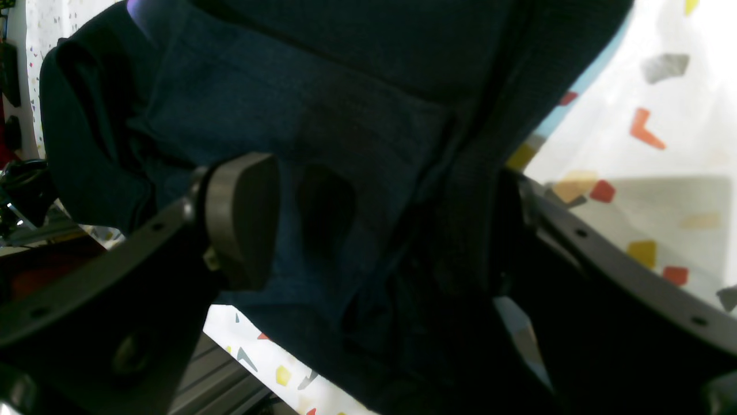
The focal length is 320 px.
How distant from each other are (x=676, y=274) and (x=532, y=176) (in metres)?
0.047

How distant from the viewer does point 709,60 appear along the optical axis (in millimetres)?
70

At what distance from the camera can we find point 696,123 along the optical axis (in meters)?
0.073

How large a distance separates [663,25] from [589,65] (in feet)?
0.064

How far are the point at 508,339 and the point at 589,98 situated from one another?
0.071 m

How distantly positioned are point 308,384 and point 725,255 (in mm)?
196

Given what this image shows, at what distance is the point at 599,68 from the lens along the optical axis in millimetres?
77

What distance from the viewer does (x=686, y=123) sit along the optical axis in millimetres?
74

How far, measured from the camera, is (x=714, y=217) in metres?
0.075

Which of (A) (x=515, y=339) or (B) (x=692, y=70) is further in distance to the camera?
(A) (x=515, y=339)

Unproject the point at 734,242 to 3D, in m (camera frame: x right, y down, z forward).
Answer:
(0.087, 0.008, 0.074)

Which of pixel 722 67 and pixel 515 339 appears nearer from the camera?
pixel 722 67

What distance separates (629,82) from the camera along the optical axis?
80mm

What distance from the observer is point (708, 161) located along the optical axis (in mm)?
73

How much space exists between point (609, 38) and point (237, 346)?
265 mm

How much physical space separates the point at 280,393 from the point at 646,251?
21.4 cm

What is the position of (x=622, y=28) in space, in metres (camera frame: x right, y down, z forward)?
(0.063, -0.045, 0.078)

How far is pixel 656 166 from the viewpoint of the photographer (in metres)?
0.079

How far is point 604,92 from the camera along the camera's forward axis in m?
0.082

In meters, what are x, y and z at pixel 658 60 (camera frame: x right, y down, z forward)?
(0.070, -0.036, 0.075)
